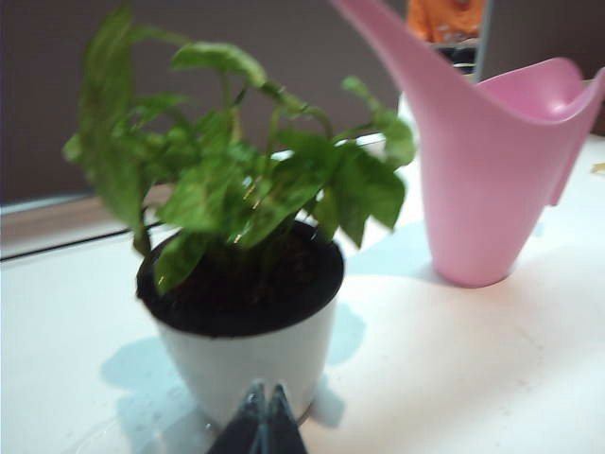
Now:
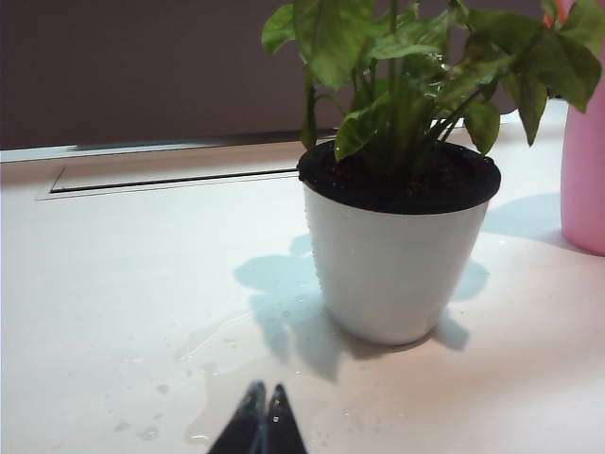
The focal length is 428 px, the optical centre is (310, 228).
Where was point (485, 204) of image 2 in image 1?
[327, 305]
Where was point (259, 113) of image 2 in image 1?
hidden
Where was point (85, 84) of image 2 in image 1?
out of view
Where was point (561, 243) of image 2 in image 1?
[433, 277]
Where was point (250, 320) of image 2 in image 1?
[116, 431]
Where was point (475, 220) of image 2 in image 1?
[321, 320]
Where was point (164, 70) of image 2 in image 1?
[14, 127]
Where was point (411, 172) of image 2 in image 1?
[260, 268]
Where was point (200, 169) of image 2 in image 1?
[69, 232]
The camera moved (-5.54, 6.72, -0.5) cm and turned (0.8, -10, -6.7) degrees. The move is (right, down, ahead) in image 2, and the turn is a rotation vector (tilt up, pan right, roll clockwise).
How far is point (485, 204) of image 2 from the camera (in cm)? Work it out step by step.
In image 1: (327, 305)
Lens distortion: small
Corrected for the turn = (327, 305) rotated by (-0.8, 10, 6.7) degrees = (393, 319)
Shift in y = 319 - 204 = 115 px
Pixels from centre = 319 - 228 = 91 px
Depth = (focal length * move down - pixels from centre * move ahead) / shift = (428 * 6.72 - 91 * (-0.5)) / 115 = (2876.16 - (-45.5)) / 115 = 2921.66 / 115 = 25.4 cm
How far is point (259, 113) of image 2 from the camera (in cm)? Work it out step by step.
In image 1: hidden, so can't triangulate
Depth ≈ 70.0 cm
